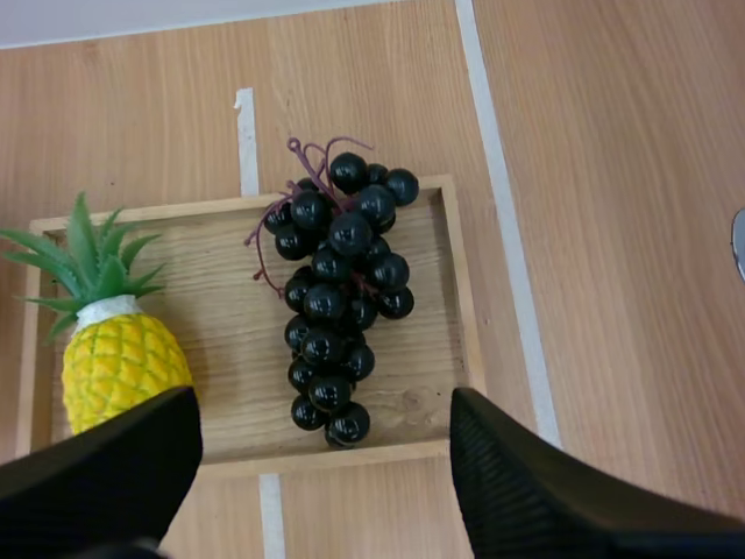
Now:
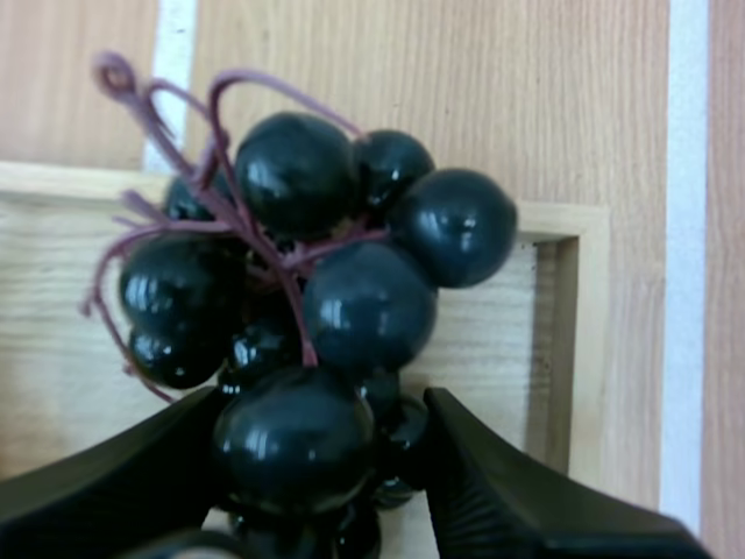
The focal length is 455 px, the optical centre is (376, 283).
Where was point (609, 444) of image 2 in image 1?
[484, 285]
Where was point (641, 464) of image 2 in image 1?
[501, 292]
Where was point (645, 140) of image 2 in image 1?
[473, 144]
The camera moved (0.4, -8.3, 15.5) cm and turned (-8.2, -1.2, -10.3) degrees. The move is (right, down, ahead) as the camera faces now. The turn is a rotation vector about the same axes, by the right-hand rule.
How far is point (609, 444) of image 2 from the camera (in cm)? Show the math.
Same point in image 1: (484, 285)
Lens distortion: small
Corrected for the turn = (484, 285) rotated by (8.2, 1.2, 10.3) degrees = (499, 240)
Parallax in y = 240 - 444 = -204 px
Pixels from centre = 240 - 283 = -43 px
Depth = (focal length * move down - pixels from centre * move ahead) / parallax = (455 * (-8.3) - (-43) * 15.5) / (-204) = (-3776.5 - (-666.5)) / (-204) = -3110 / (-204) = 15.2 cm
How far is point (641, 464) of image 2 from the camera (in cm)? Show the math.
Same point in image 1: (501, 292)
Lens distortion: small
Corrected for the turn = (501, 292) rotated by (8.2, 1.2, 10.3) degrees = (514, 250)
Parallax in y = 250 - 464 = -214 px
Pixels from centre = 250 - 283 = -33 px
Depth = (focal length * move down - pixels from centre * move ahead) / parallax = (455 * (-8.3) - (-33) * 15.5) / (-214) = (-3776.5 - (-511.5)) / (-214) = -3265 / (-214) = 15.3 cm
